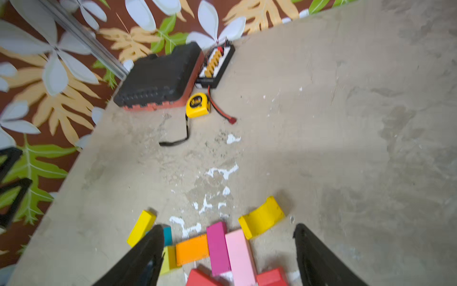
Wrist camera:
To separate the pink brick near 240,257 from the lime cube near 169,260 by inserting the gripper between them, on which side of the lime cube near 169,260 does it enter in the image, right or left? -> right
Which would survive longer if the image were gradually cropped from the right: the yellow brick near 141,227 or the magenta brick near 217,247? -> the yellow brick
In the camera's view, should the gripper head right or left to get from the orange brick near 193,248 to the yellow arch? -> right
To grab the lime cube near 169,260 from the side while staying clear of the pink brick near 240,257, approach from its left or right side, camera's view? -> left
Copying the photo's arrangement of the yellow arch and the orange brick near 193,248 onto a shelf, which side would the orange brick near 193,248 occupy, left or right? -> left
